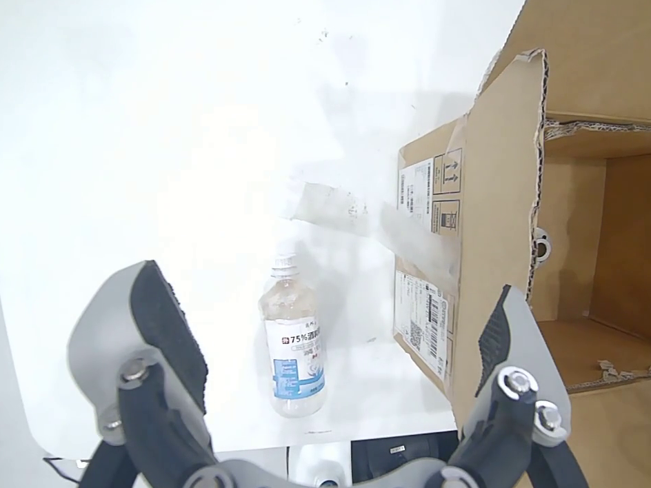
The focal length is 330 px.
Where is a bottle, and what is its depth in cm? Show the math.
Position in the image: (289, 303)
Edge pixels: (279, 243), (302, 416)
Apparent size = √((302 - 279)² + (416 - 243)²) = 175 px
True size ≈ 19.9 cm
Depth = focal length × true size / apparent size = 330 × 19.9 / 175 = 37.5 cm
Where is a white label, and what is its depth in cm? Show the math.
Position in the image: (292, 341)
Edge pixels: (291, 319), (301, 397)
Apparent size = √((301 - 291)² + (397 - 319)²) = 79 px
True size ≈ 8.9 cm
Depth = focal length × true size / apparent size = 330 × 8.9 / 79 = 37.2 cm
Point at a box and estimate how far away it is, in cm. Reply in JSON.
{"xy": [638, 71], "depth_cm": 22.1}
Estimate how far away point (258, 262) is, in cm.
38.9
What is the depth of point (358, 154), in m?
0.382
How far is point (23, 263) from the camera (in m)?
0.349
